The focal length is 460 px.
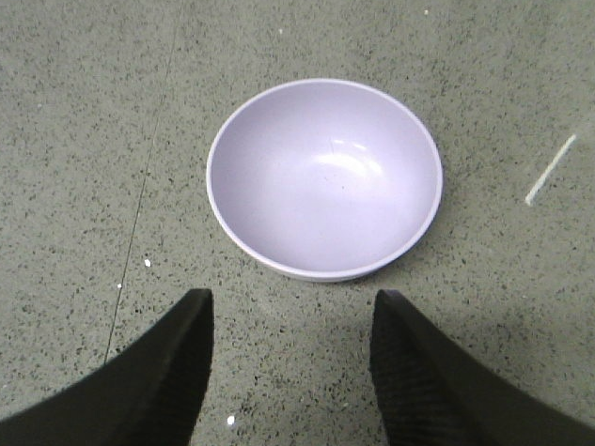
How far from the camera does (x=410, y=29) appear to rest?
0.396 metres

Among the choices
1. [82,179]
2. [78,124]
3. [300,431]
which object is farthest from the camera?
[78,124]

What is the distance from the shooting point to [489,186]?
0.324 meters

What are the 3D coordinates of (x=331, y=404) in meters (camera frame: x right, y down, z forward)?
(0.019, 0.100, 0.263)

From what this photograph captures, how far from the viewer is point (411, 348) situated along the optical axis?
92 millimetres

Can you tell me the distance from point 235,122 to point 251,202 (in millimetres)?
50

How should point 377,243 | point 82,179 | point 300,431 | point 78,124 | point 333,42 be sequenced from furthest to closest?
point 333,42 → point 78,124 → point 82,179 → point 377,243 → point 300,431

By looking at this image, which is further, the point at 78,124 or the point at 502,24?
the point at 502,24

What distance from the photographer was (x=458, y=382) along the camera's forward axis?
0.256 feet

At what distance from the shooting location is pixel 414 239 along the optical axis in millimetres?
242

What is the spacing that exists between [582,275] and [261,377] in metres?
0.205

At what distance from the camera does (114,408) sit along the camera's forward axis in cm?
6.8

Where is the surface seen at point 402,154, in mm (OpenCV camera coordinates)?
(65, -43, 289)

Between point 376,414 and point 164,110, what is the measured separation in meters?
0.263

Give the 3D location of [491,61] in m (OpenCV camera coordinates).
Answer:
(0.157, -0.131, 0.378)

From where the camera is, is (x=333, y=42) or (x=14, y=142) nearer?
(x=14, y=142)

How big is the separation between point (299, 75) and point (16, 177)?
0.734ft

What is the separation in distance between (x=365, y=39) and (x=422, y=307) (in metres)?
0.232

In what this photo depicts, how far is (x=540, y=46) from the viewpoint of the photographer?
1.264 feet

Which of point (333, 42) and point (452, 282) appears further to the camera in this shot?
point (333, 42)

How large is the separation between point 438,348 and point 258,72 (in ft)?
1.077

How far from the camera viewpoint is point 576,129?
34.5 centimetres

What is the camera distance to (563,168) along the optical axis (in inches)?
12.99
